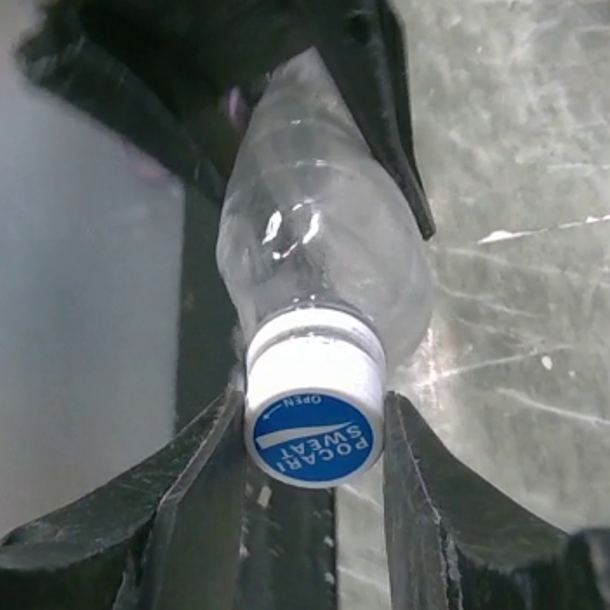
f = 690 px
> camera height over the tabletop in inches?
16in
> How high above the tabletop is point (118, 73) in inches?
11in
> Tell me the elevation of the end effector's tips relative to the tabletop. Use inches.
10in
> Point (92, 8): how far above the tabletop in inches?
12in
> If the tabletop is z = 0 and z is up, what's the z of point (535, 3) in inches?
0in
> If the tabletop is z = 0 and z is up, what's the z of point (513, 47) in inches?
0in
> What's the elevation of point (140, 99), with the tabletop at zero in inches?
11in
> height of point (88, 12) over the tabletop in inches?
12in
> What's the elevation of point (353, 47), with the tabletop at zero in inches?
10in
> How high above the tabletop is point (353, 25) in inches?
10in
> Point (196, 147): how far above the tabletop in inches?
10in
